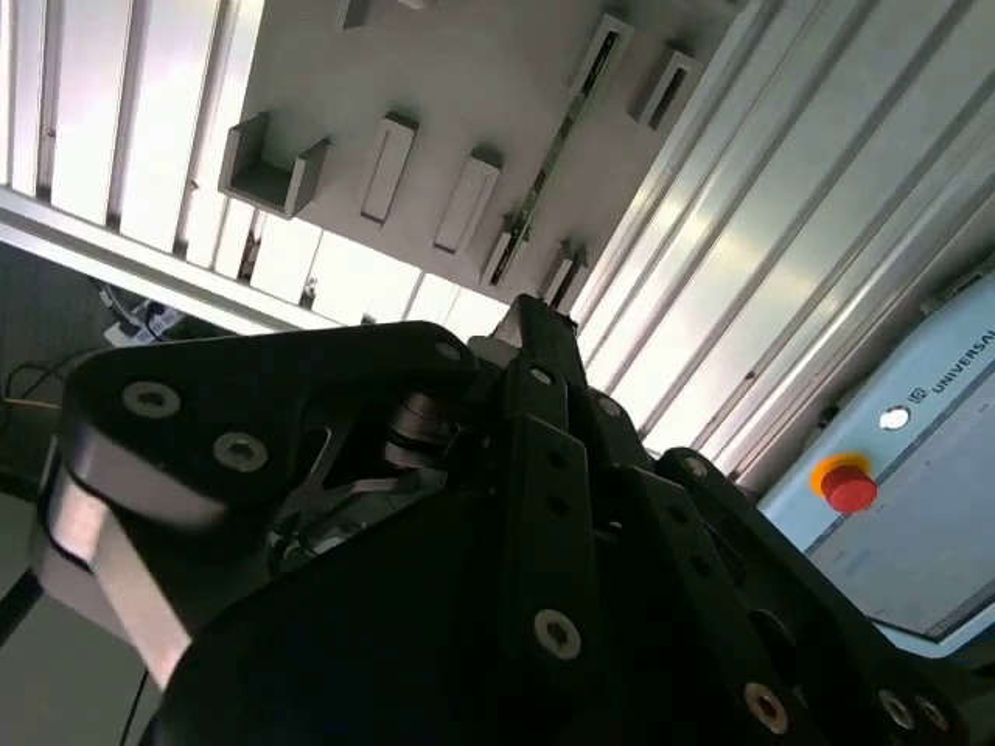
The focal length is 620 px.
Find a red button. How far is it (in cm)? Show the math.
Location: (848, 488)
Edges: (827, 473), (869, 505)
Span in pixels = sqrt((869 - 827)^2 + (505 - 473)^2) = 53 px
Actual span ≈ 3.1 cm
Distance from the camera = focal length * actual span / span in pixels = 620 * 3.1 / 53 = 36.3 cm
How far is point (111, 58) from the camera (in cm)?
31.3
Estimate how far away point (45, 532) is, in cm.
7.9
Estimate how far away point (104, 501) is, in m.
0.069
